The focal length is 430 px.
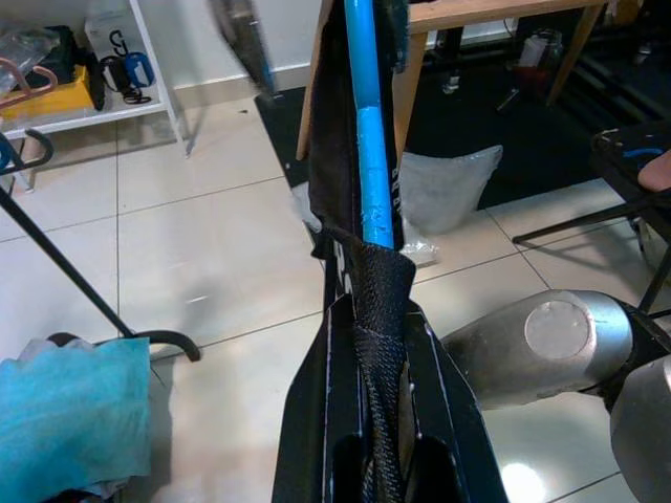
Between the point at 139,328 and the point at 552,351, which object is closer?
the point at 552,351

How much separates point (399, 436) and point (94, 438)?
0.817 m

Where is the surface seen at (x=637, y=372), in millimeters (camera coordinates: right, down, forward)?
(205, 86, 285)

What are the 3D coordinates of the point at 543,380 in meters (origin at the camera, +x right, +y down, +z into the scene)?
(0.162, 0.106, 0.330)

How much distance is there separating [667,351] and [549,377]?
3.18 inches

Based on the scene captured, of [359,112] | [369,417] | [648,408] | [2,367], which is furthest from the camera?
[2,367]

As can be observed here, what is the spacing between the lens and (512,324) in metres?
0.353

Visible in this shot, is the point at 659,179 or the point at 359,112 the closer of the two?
the point at 359,112

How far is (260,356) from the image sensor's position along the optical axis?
98.3 centimetres

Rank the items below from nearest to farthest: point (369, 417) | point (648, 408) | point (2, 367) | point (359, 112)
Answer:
1. point (369, 417)
2. point (359, 112)
3. point (648, 408)
4. point (2, 367)

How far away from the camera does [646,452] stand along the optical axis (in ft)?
0.918

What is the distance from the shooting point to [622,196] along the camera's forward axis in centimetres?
88.0

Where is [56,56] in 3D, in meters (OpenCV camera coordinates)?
(-0.784, -0.532, 1.175)

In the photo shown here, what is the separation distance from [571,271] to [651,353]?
93.4 cm

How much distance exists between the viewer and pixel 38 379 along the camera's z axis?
0.736 m

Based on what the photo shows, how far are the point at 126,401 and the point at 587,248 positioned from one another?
1.215 meters

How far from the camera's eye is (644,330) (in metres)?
0.310

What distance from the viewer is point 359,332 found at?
79mm

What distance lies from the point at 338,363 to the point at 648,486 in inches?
12.93

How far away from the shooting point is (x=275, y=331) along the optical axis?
1.019 m

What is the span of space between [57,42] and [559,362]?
4.791 feet

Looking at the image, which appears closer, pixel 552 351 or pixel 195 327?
pixel 552 351

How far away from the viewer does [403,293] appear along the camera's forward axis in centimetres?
8.3
